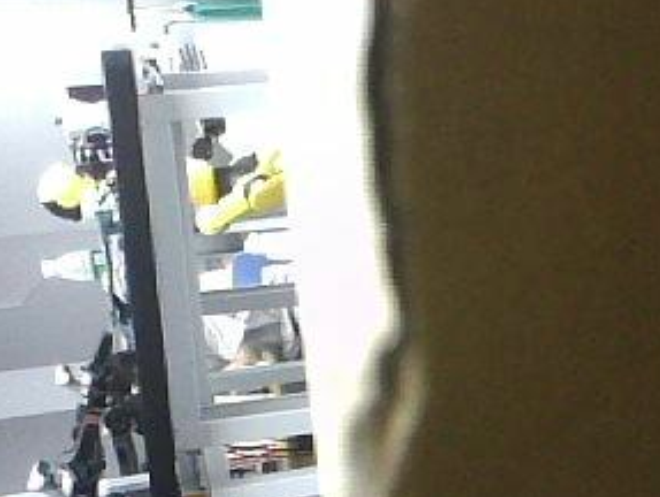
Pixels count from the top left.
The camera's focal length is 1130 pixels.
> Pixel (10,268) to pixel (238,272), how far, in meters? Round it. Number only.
2.11
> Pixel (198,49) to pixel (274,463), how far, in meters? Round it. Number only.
1.74
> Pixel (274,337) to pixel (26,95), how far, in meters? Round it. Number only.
2.41
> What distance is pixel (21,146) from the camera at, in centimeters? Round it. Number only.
541
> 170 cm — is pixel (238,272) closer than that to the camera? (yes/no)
no
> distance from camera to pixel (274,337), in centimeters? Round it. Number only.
357
